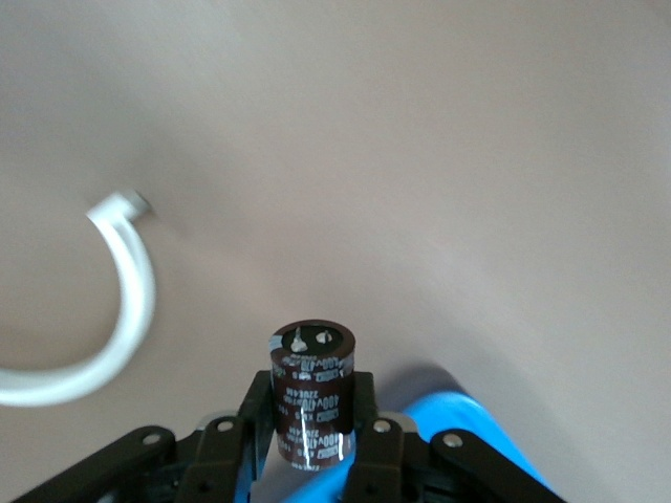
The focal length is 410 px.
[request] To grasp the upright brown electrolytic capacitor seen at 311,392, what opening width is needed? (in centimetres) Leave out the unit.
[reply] 2.8
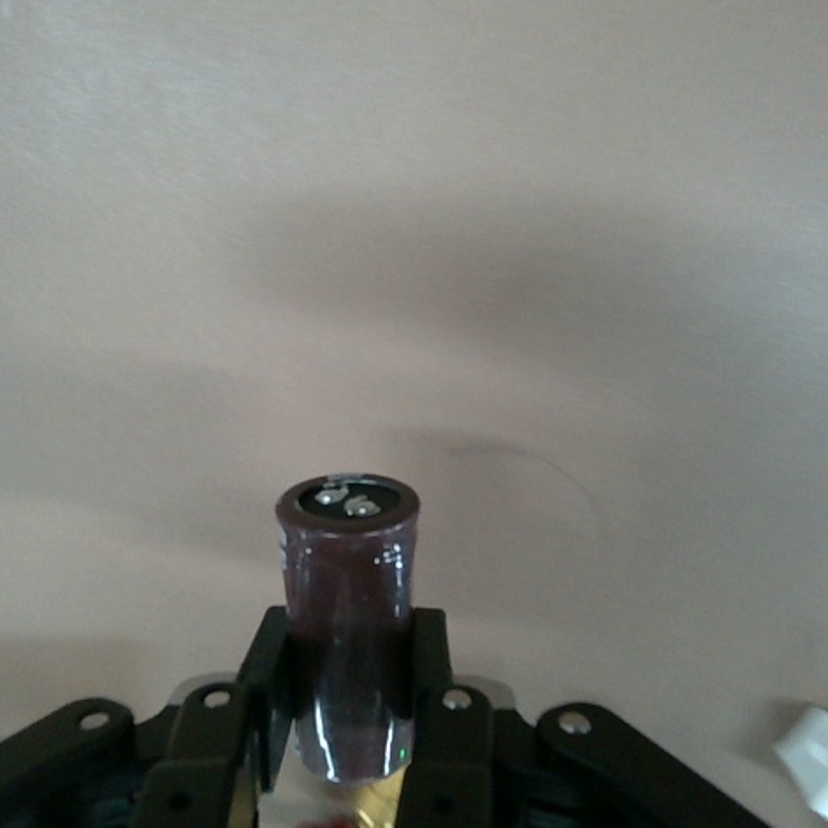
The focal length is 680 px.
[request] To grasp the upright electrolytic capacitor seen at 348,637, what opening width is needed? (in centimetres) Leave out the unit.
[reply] 2.4
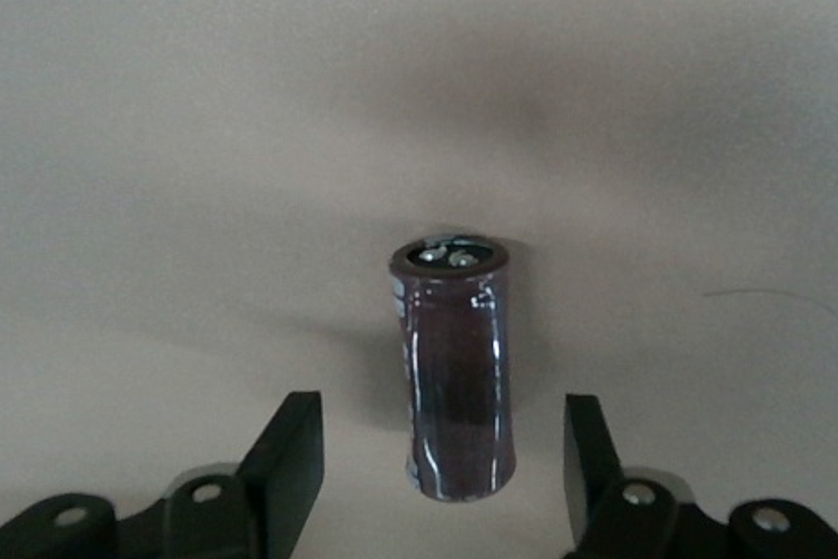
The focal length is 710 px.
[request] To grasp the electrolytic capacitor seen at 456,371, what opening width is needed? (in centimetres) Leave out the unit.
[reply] 2.5
